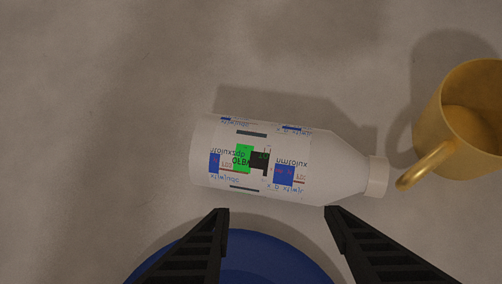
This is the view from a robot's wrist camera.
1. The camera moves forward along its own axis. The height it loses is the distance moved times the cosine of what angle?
about 22°
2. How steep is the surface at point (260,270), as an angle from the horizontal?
about 20°
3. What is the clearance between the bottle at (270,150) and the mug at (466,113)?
about 7 mm
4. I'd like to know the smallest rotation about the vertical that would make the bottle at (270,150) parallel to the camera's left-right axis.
about 11°
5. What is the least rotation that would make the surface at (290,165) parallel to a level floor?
about 22°
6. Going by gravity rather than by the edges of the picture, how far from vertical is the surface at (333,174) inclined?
about 51°
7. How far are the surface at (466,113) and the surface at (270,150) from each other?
about 178 mm
